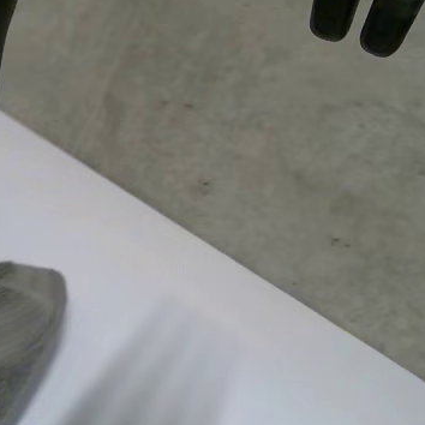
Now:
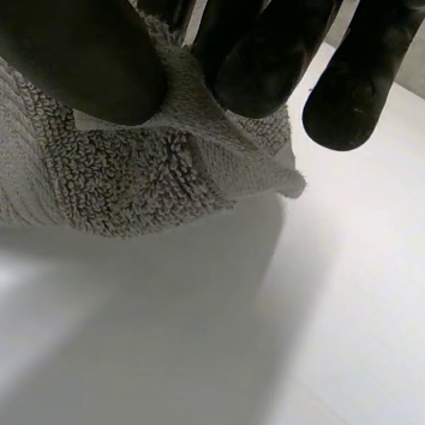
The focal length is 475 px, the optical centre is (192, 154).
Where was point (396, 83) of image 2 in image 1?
[245, 267]
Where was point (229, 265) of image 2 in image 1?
out of view
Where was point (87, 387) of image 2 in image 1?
out of view
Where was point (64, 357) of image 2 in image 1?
out of view
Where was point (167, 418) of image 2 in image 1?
out of view
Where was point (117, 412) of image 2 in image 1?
out of view
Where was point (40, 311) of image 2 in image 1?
out of view
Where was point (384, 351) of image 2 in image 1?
out of view
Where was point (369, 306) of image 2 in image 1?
out of view
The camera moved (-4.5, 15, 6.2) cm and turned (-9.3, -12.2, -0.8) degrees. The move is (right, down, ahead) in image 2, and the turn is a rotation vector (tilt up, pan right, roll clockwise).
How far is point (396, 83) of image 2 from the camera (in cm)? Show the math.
Match in image 1: (245, 267)
Lens distortion: small
With the camera's turn undone = (245, 267) rotated by (9.3, 12.2, 0.8) degrees = (348, 192)
Shift in y = 192 - 83 = 109 px
Pixels from centre = 192 - 154 = 38 px
Depth = (focal length × move down - pixels from centre × move ahead) / shift = (475 × 15 - 38 × 6.2) / 109 = (7125 - 235.6) / 109 = 6889.4 / 109 = 63.2 cm
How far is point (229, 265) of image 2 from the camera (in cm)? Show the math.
Match in image 1: out of view, so can't triangulate
Depth by eye ≈ 20.1 cm
